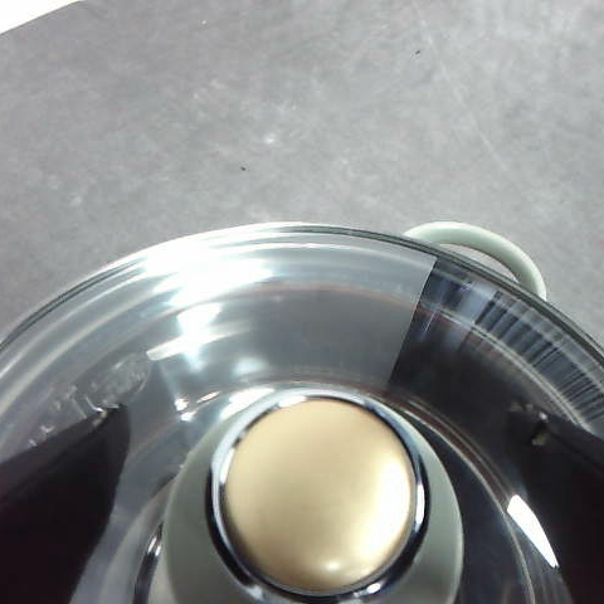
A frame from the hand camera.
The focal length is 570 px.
1. Please estimate how far the lid at (199, 332) lies ahead of the gripper tips along its pointing axis. (in cm) A rough figure will do. Format: JSON
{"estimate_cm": 9}
2. How far does the lid at (199, 332) sit to either side of the jaws? (in cm) A rough figure will do. Format: JSON Use signs: + is right.
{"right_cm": -5}
